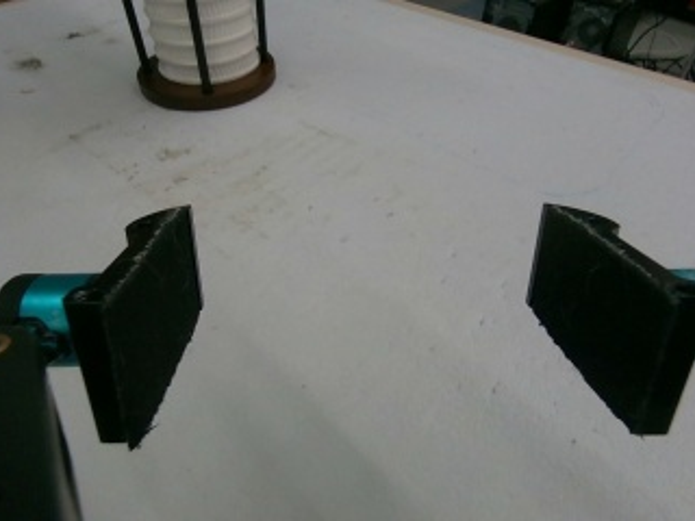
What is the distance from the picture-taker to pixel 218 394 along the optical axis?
7.17 inches

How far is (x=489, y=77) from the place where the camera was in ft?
1.27

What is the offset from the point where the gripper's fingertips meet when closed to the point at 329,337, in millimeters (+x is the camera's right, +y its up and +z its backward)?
(-12, -27, -90)

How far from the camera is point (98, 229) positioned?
0.809ft

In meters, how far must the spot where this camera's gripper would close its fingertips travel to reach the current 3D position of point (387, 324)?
0.10

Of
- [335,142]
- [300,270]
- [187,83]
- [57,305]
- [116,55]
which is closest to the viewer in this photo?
[57,305]

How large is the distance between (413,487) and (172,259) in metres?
0.12

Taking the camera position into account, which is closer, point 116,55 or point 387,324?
point 387,324

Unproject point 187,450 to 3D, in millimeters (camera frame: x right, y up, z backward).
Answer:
(-57, -68, -166)

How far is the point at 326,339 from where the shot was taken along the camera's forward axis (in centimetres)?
20.2

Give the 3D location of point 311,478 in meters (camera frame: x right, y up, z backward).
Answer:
(-0.012, -0.075, -0.161)

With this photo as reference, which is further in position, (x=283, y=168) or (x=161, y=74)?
(x=161, y=74)

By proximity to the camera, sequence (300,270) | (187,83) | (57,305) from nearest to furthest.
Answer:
1. (57,305)
2. (300,270)
3. (187,83)

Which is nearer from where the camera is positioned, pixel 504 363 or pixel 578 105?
pixel 504 363

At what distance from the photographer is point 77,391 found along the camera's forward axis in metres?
0.18

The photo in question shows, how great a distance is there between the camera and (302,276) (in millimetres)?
227

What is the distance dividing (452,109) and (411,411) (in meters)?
0.24

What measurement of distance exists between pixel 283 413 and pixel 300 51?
34.2 centimetres

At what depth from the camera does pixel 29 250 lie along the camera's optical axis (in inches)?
9.22

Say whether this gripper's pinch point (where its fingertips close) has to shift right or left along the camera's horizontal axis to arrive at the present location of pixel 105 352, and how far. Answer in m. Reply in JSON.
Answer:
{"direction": "left", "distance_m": 0.040}

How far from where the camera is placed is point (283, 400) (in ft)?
0.59

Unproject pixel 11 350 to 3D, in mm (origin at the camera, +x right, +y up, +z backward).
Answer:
(-47, -13, -64)

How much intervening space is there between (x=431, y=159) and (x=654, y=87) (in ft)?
0.70

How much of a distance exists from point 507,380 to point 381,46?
0.34 metres

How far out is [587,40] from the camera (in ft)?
5.08

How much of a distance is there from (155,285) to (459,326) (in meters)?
0.15

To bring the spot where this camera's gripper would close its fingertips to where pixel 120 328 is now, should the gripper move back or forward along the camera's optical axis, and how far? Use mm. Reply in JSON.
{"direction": "back", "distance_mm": 41}
